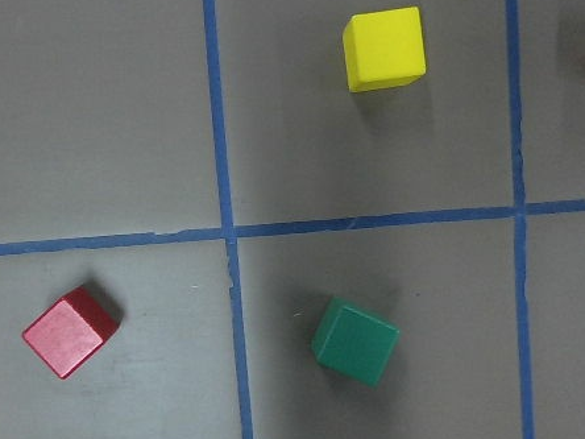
Taking the red block at [75, 326] as the fixed target, in which direction, right or left, must the yellow cube at [382, 40] travel within the frame?
Left.
The green cube at [353, 343] is the destination. Which way should the red block at [75, 326] be pushed: left or right?
Right.
Looking at the frame, which way is the green cube at [353, 343] from the yellow cube at [382, 40], up or down?
Down.
Does the width of the red block at [75, 326] exceed 0.03 m? Yes or no?
Yes.
Does the red block at [75, 326] need to move down or up in the image so that it reaches the yellow cube at [382, 40]?
Up.
